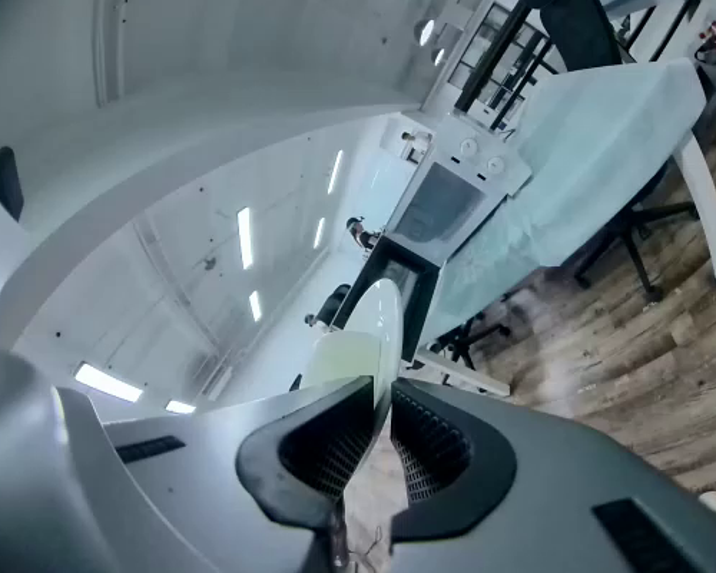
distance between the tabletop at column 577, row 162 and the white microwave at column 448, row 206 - 34.7 cm
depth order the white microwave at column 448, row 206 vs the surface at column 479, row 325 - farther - the surface at column 479, row 325
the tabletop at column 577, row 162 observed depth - 24.0 cm
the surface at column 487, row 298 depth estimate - 47.5 cm
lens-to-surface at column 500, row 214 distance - 47.3 cm
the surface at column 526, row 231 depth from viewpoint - 35.0 cm
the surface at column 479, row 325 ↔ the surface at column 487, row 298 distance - 122.2 cm
